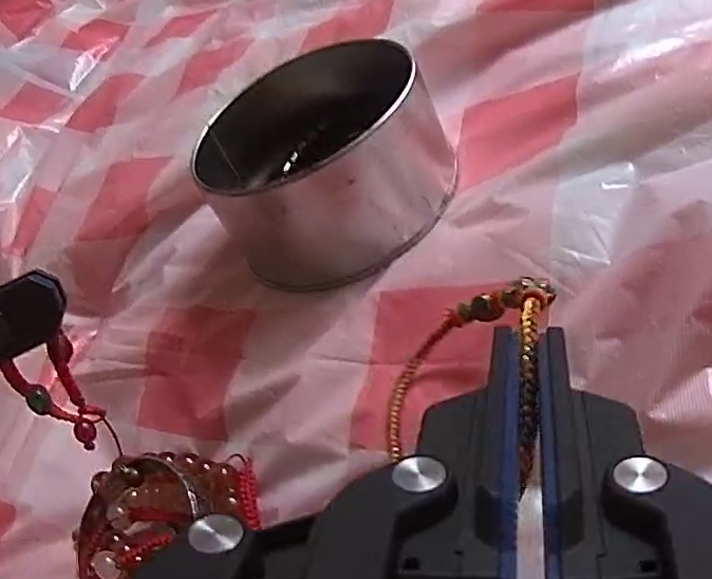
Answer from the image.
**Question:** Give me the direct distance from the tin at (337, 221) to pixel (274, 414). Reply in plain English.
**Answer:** Close to 0.069 m.

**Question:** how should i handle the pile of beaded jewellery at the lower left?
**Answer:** lift it gently and don't tug on the strings, so they don't snag or snap.

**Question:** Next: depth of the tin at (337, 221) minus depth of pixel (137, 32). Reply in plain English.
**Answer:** Just about -0.335 m.

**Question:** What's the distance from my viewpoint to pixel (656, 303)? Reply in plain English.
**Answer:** Approximately 0.154 m.

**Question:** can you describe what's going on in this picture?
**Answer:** a black gripper with blue-lined jaws is holding a braided cord bracelet over a wrinkled red and white checked plastic sheet. a round open container sits further back, and there's some beaded jewellery at the lower left. another dark gripper or tool tip pokes in at the left edge, by a red cord with beads.

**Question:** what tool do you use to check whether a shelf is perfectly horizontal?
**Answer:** a spirit level

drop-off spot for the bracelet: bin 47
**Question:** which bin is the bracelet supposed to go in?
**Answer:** it's supposed to go in bin 47.

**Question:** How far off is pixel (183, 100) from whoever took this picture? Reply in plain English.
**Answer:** 0.384 m from the camera.

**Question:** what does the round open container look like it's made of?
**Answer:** it looks like it's made of thin, shiny metal.

